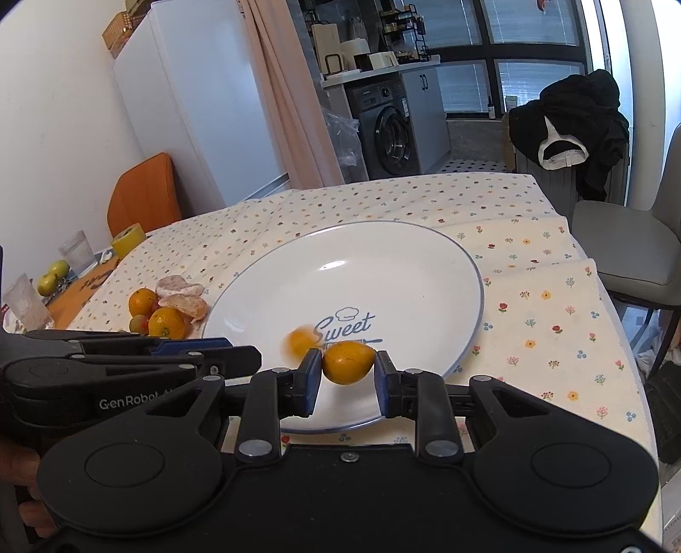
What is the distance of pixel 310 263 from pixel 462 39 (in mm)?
2657

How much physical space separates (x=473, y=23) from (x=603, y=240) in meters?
2.185

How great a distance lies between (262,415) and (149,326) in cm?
26.2

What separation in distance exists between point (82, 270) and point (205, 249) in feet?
1.544

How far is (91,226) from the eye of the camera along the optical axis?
1.024 m

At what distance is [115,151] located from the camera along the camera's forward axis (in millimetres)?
1036

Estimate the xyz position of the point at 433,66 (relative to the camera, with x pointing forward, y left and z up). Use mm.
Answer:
(2021, -659, 1688)

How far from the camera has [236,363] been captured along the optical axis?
0.157 metres

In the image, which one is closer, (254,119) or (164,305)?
(164,305)

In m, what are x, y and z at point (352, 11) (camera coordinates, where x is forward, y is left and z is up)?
(1.929, -0.021, 2.252)

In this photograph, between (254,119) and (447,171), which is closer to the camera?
(254,119)

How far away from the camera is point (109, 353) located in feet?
0.465

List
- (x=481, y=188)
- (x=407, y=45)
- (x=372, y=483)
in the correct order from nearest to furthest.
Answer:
(x=372, y=483) < (x=481, y=188) < (x=407, y=45)

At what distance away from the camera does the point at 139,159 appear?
113.4 cm

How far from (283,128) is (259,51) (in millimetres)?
340

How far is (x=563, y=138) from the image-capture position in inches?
29.67

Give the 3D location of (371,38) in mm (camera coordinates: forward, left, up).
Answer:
(2075, -181, 2022)

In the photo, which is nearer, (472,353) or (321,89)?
(472,353)

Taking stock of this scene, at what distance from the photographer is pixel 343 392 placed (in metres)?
0.181

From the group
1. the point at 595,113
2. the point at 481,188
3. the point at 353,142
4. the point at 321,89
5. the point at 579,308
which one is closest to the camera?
the point at 579,308

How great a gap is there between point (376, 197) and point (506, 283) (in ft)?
0.816

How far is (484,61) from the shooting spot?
190.3cm

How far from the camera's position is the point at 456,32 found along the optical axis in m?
1.858
